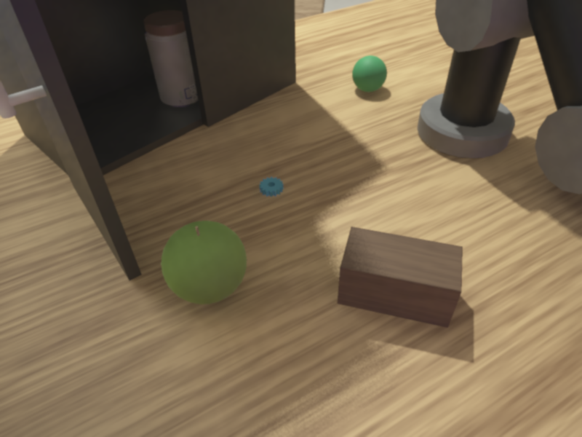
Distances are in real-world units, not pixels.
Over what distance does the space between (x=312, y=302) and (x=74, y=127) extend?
26.5 cm

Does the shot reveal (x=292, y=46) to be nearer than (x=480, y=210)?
No

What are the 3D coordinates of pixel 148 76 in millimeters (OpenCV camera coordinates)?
(-248, -247, 795)

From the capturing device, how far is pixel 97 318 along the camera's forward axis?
45.1 cm

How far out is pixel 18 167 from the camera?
2.082 ft

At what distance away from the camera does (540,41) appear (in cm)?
50.3

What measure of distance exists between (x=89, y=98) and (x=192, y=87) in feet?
0.59

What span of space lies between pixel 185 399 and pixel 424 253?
249 millimetres

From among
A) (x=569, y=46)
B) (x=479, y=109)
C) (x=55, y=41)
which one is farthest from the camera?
(x=55, y=41)

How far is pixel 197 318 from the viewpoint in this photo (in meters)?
0.45

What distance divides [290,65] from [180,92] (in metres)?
0.19

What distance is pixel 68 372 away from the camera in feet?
1.35

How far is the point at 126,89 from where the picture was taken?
76.2 centimetres

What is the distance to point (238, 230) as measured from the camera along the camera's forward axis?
0.54 m

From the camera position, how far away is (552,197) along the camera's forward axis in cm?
56.3

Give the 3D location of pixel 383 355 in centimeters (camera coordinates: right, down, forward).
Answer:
(8.3, 12.4, 41.5)

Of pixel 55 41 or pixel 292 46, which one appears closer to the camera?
pixel 55 41

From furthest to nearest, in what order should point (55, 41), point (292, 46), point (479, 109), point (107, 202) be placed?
1. point (292, 46)
2. point (55, 41)
3. point (479, 109)
4. point (107, 202)

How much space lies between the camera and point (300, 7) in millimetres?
1594

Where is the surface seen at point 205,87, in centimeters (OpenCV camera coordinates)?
(-12.1, -18.6, 65.0)

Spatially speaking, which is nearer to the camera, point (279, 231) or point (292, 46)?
point (279, 231)

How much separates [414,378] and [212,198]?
1.043ft

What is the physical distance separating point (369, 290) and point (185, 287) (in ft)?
0.56
